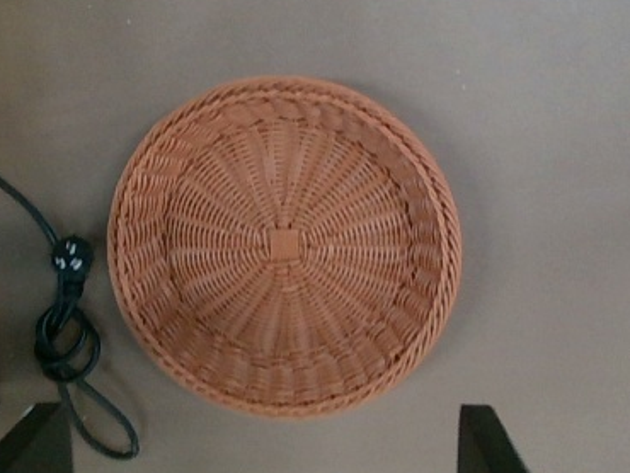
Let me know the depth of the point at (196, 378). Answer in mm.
About 584 millimetres.
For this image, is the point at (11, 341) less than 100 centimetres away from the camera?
Yes
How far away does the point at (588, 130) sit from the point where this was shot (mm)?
Estimated at 563 millimetres.
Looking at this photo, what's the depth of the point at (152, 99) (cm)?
Looks like 57.5 centimetres.
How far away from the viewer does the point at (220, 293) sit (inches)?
23.8 inches.
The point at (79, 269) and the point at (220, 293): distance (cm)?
approx 12.7 centimetres
